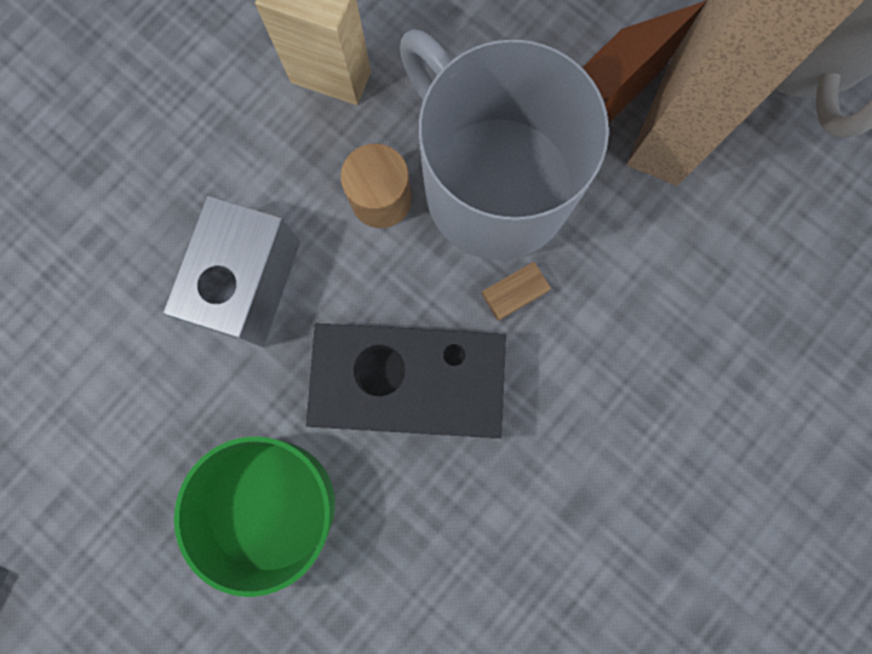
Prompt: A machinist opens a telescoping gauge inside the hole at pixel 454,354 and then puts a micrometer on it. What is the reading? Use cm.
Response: roughly 1 centimeter

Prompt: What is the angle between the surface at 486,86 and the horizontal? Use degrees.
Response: roughly 89 deg

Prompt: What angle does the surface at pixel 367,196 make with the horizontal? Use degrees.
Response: roughly 0 deg

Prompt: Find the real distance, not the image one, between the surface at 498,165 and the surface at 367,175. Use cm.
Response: roughly 8 centimeters

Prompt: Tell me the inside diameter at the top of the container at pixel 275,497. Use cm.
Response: roughly 7 centimeters

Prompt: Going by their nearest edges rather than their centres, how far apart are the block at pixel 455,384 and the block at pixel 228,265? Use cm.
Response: roughly 3 centimeters

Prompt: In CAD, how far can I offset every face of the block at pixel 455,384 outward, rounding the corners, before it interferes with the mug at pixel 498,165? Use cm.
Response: roughly 4 centimeters

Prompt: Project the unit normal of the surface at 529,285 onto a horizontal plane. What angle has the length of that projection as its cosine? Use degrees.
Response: roughly 90 deg

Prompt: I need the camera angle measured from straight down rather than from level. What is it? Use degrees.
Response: roughly 8 deg

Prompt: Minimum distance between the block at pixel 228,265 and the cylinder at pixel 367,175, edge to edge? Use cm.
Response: roughly 3 centimeters

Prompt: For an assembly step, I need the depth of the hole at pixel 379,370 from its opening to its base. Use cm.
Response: roughly 2 centimeters

